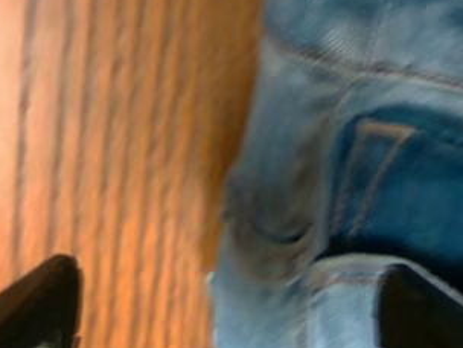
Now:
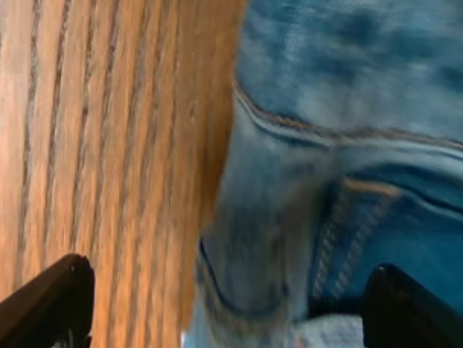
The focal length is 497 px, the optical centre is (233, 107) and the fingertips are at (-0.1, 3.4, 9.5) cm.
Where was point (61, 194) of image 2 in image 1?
[94, 144]
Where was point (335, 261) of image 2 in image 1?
[354, 203]
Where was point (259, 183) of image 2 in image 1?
[285, 116]
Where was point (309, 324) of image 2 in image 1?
[330, 261]
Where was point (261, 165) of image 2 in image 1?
[287, 99]
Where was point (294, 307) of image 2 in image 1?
[316, 242]
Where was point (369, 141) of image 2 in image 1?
[387, 77]
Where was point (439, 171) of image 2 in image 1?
[451, 111]
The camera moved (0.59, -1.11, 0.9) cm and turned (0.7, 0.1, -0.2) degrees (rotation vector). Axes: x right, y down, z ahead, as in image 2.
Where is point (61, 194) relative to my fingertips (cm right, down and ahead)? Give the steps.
In image 1: (94, 144)
Lens distortion: small
Corrected for the turn = (94, 144) rotated by (-0.7, -0.1, 0.2) degrees = (93, 150)
Parallax in y = 150 - 194 = -44 px
Pixels from centre = 150 - 107 = 43 px
Depth = (focal length · move down - pixels from centre · move ahead) / parallax = (497 · (-1.11) - 43 · 0.9) / (-44) = (-551.67 - 38.7) / (-44) = -590.37 / (-44) = 13.4 cm
Right of the camera = (x - centre x) · depth / focal length = (61 - 233) · 13.4 / 497 = -4.6 cm
Down from the camera = (y - centre y) · depth / focal length = (194 - 107) · 13.4 / 497 = 2.3 cm
From the fingertips = (right, down, depth) - fingertips = (-4.6, 2.3, 13.4) - (-0.1, 3.4, 9.5) = (-4.5, -1.1, 3.9) cm
If I closed now, would that point be between the fingertips? no
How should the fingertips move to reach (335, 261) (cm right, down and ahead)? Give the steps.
In image 1: (354, 203)
Lens distortion: small
Corrected for the turn = (354, 203) rotated by (-0.7, -0.1, 0.2) degrees = (353, 210)
Parallax in y = 210 - 261 = -51 px
Pixels from centre = 210 - 107 = 103 px
Depth = (focal length · move down - pixels from centre · move ahead) / parallax = (497 · (-1.11) - 103 · 0.9) / (-51) = (-551.67 - 92.7) / (-51) = -644.37 / (-51) = 12.6 cm
Right of the camera = (x - centre x) · depth / focal length = (335 - 233) · 12.6 / 497 = 2.6 cm
Down from the camera = (y - centre y) · depth / focal length = (261 - 107) · 12.6 / 497 = 3.9 cm
From the fingertips = (right, down, depth) - fingertips = (2.6, 3.9, 12.6) - (-0.1, 3.4, 9.5) = (2.7, 0.5, 3.1) cm
If I closed now, would that point be between the fingertips? no
